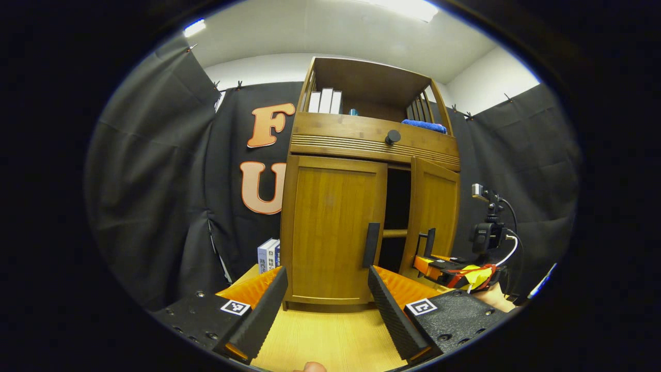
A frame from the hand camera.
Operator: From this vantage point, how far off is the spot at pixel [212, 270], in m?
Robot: approx. 0.673m
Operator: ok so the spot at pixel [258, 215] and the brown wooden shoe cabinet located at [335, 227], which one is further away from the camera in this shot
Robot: the spot at pixel [258, 215]
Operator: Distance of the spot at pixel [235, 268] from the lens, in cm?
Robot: approx. 85.0cm
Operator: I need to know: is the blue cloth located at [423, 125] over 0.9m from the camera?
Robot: nope
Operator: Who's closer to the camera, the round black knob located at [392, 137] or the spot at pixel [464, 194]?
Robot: the round black knob located at [392, 137]
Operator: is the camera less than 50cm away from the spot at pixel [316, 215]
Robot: yep
